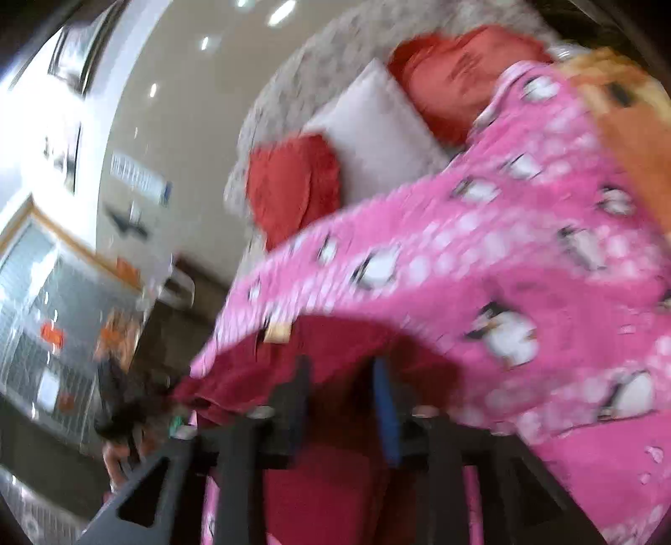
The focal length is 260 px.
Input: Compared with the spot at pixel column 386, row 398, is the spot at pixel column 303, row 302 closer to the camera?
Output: nope
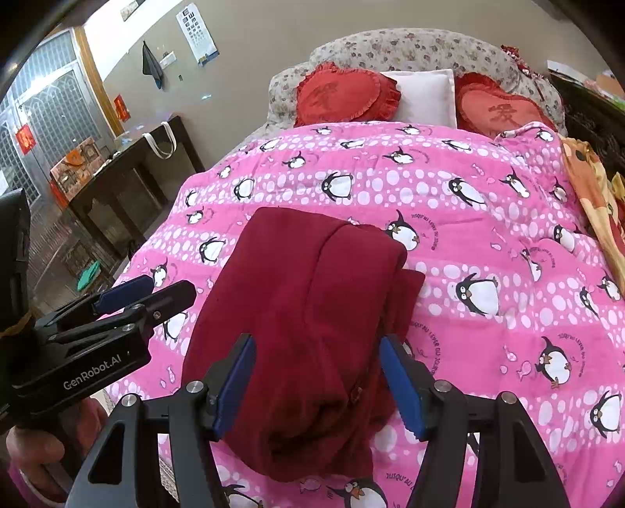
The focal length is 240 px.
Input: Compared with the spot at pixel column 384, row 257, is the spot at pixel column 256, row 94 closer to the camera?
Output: nope
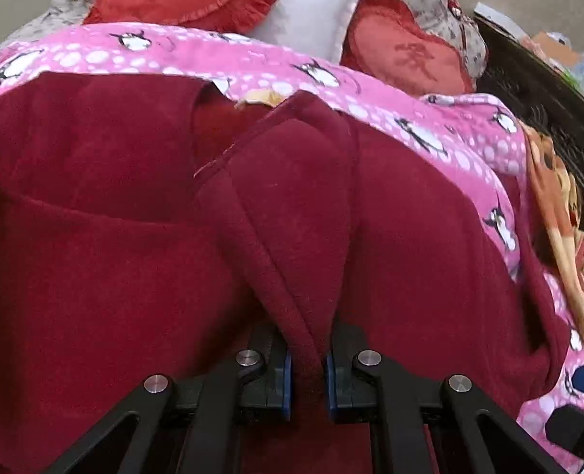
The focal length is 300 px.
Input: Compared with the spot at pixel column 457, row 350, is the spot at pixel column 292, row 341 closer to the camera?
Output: yep
